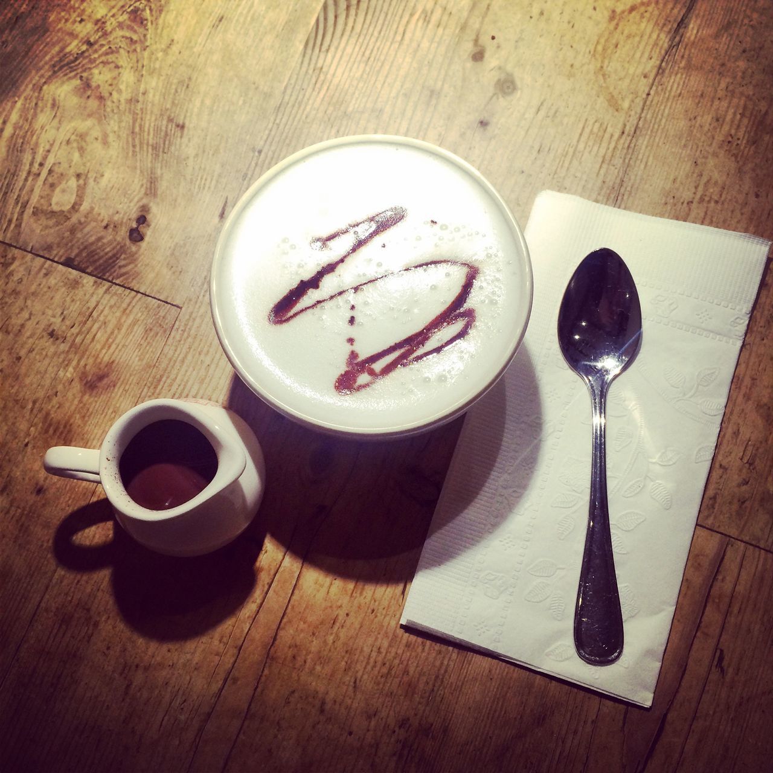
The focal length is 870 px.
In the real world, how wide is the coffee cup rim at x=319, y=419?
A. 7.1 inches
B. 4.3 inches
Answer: B
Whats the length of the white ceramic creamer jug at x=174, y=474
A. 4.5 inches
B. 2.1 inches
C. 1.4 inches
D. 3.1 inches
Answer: D
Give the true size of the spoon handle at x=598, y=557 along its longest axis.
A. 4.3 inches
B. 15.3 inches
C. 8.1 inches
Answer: A
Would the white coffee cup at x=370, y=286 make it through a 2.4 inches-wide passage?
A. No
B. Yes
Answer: A
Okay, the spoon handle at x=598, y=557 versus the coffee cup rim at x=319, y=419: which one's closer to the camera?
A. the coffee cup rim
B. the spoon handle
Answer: A
